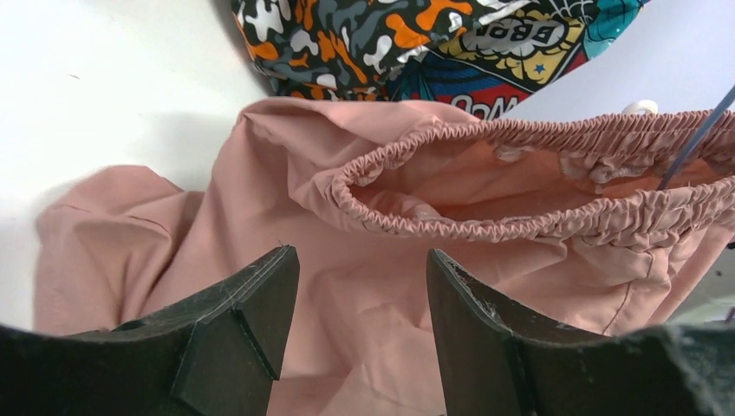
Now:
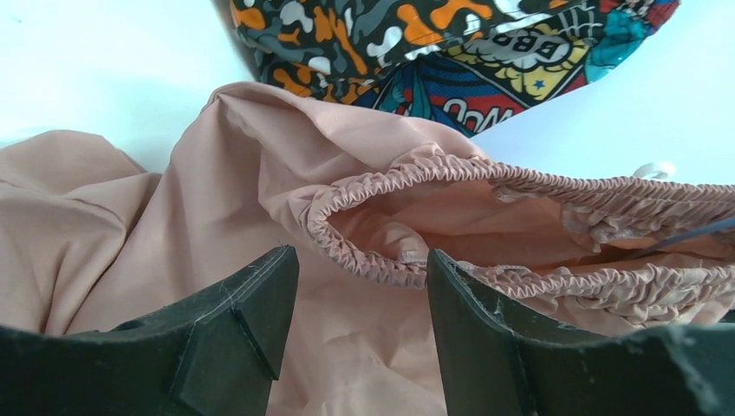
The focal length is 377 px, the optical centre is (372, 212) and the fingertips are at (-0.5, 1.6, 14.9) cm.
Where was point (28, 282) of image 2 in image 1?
[103, 284]
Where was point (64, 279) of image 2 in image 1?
[130, 281]
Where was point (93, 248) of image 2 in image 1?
[148, 254]
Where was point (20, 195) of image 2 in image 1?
[90, 217]
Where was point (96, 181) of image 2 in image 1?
[146, 201]
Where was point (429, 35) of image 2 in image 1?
[416, 38]
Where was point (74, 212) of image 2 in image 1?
[130, 227]
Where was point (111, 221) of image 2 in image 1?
[159, 231]
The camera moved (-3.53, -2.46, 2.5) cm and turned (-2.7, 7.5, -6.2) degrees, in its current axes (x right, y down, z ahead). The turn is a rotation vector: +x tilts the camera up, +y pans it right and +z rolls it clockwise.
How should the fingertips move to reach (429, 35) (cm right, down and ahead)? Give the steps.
Match in image 1: (416, 38)
Lens distortion: small
Without the rotation = (416, 38) rotated by (2.7, -7.5, 6.2) degrees = (387, 21)
Disparity in x = 387 − 429 = -42 px
Pixels from centre = 387 − 372 = 15 px
Depth = (focal length × move right − pixels from centre × move ahead) ÷ disparity = (377 × (-3.53) − 15 × 2.5) ÷ (-42) = (-1330.81 − 37.5) ÷ (-42) = -1368.31 ÷ (-42) = 32.6 cm
Right of the camera = (x − centre x) × depth ÷ focal length = (429 − 372) × 32.6 ÷ 377 = 4.9 cm
Down from the camera = (y − centre y) × depth ÷ focal length = (35 − 212) × 32.6 ÷ 377 = -15.3 cm
Offset = (right, down, depth) − fingertips = (4.9, -15.3, 32.6) − (-0.5, 1.6, 14.9) = (5.4, -16.9, 17.7) cm
Would closing now pinch that exact spot? no
